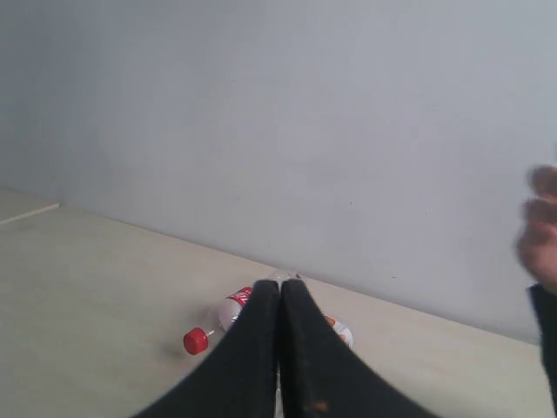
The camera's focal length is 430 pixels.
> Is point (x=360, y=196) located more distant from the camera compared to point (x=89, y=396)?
Yes.
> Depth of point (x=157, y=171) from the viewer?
93.5 centimetres.
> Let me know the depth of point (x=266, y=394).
6.7 centimetres.
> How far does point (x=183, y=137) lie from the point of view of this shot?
87.9 centimetres.
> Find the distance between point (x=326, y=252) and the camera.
81.4 centimetres.
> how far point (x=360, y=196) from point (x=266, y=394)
70.0 centimetres.
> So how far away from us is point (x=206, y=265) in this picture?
85.3 centimetres.
